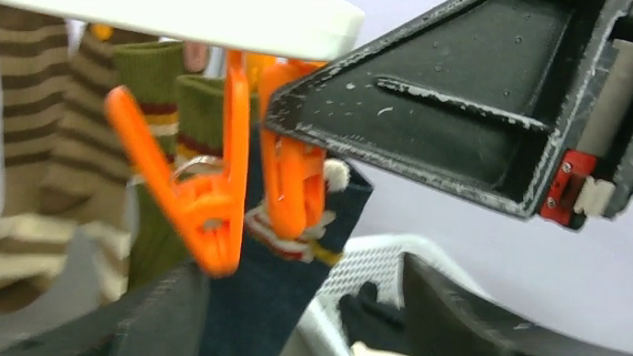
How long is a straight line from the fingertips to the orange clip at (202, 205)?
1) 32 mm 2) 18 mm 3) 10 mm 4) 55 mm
4)
